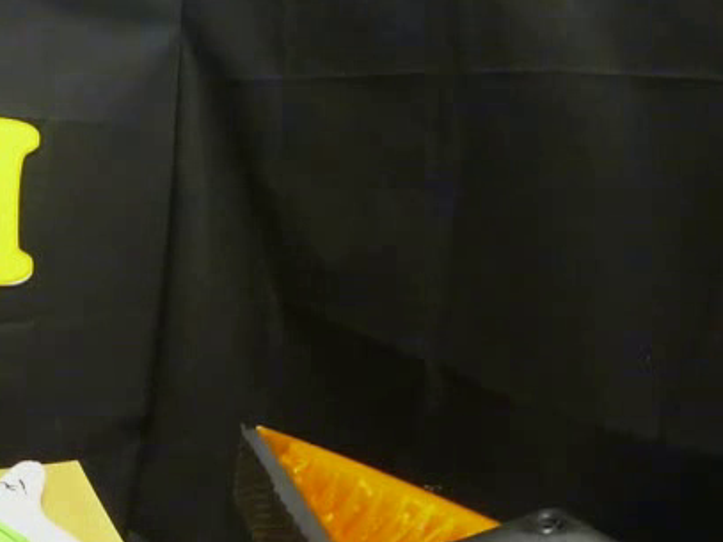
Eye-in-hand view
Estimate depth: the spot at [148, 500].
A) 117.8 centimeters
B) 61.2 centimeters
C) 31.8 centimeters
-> A
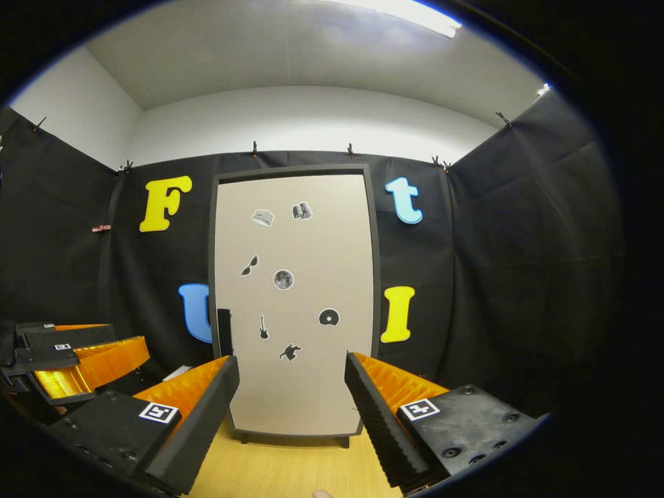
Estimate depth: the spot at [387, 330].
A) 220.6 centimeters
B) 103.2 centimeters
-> B
